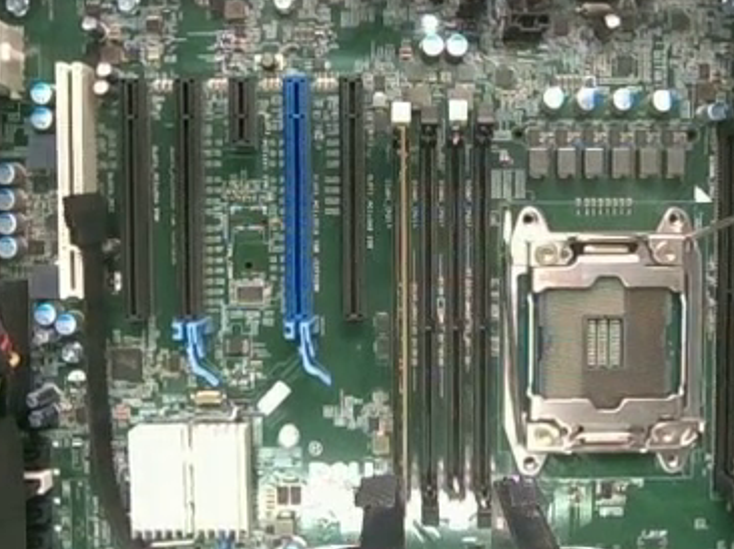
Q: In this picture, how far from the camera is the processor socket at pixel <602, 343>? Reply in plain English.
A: Somewhere near 11.8 in.
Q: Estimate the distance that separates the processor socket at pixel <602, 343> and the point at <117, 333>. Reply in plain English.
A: approx 7.3 in
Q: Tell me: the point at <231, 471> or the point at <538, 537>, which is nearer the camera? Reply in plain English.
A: The point at <538, 537> is in front.
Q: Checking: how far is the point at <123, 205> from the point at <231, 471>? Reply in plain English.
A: 4.3 in or so.
